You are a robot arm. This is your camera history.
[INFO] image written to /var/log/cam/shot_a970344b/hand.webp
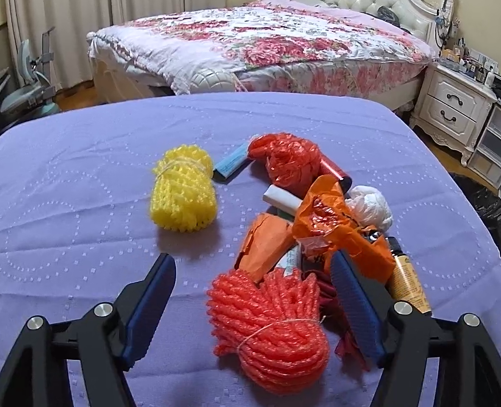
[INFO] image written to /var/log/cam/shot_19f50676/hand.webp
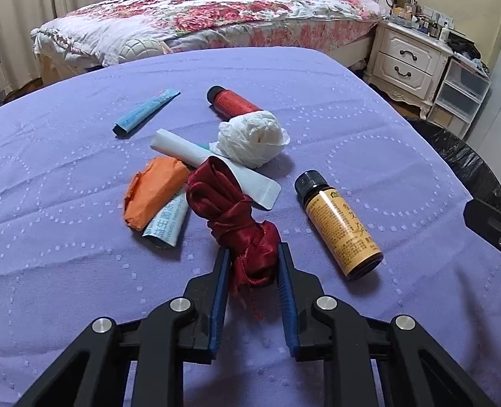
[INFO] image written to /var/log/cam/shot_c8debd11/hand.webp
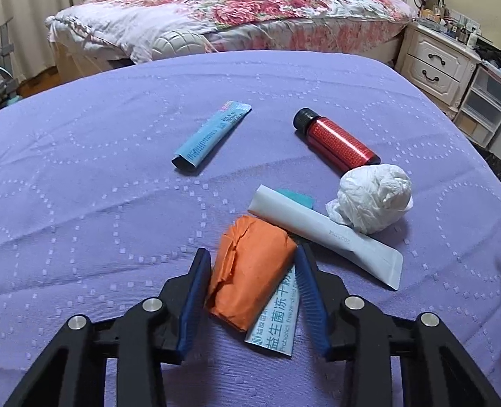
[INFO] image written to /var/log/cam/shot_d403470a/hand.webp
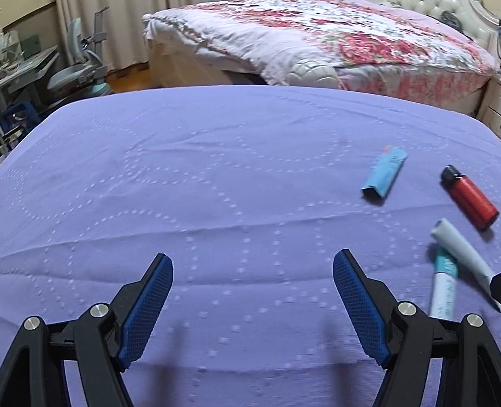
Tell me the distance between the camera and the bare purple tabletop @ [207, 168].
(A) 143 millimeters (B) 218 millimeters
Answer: B
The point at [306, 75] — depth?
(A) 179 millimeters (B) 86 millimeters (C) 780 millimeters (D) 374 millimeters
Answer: D
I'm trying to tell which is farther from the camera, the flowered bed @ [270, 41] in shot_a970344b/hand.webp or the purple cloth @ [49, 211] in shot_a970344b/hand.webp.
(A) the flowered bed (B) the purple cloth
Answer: A
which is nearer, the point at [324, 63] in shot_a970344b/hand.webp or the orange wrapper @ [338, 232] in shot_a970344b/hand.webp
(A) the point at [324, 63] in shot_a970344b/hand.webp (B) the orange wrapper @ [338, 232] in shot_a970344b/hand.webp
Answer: B
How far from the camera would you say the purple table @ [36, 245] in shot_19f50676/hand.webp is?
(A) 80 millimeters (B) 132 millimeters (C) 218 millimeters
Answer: B
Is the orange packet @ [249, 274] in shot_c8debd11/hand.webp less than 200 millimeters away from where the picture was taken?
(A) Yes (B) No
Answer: A
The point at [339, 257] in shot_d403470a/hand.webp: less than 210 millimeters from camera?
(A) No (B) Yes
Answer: B
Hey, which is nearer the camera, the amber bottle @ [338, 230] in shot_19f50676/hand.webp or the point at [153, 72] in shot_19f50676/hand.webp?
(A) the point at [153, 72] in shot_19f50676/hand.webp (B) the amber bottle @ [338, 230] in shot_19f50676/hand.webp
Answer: B
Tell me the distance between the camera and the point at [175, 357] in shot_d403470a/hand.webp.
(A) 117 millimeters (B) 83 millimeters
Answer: A
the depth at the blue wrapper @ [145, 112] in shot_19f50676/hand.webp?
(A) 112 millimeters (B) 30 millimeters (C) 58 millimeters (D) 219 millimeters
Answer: D
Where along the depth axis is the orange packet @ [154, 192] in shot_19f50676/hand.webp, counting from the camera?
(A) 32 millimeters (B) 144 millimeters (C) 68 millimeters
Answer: B
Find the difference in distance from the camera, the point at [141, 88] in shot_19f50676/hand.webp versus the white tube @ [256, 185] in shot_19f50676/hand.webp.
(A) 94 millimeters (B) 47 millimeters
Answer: A
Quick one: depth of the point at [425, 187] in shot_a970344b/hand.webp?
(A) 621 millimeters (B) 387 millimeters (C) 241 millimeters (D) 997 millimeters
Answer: C
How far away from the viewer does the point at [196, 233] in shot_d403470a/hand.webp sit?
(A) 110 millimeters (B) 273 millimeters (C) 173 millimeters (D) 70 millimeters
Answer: C
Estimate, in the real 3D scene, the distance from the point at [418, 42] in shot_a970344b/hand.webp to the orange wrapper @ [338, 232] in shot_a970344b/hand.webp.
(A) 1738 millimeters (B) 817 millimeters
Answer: A
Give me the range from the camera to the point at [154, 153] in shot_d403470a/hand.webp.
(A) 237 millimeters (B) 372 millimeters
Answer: A
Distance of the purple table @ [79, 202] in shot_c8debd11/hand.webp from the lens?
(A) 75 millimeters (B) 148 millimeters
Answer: B
